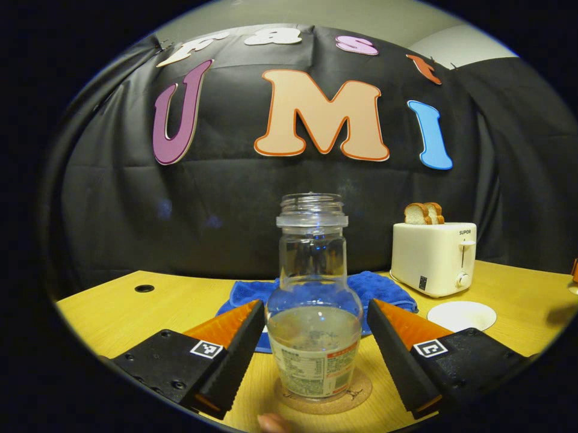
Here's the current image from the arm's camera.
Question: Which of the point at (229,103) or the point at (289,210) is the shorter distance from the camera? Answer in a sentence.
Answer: Of the point at (229,103) and the point at (289,210), the one in front from the camera's view is the point at (289,210).

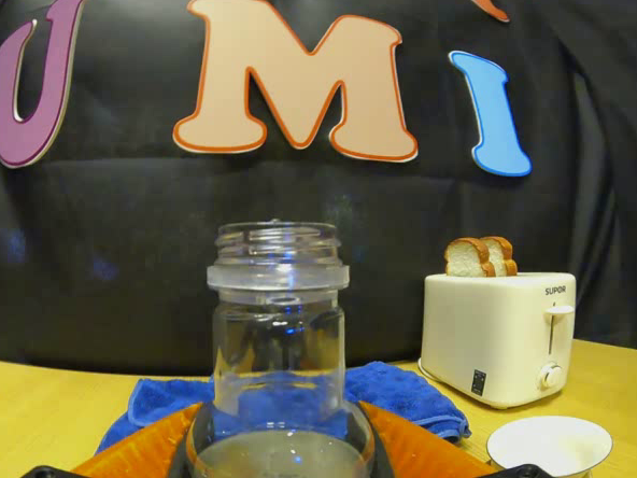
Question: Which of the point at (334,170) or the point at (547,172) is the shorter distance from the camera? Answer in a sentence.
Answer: Of the point at (334,170) and the point at (547,172), the one in front from the camera's view is the point at (334,170).

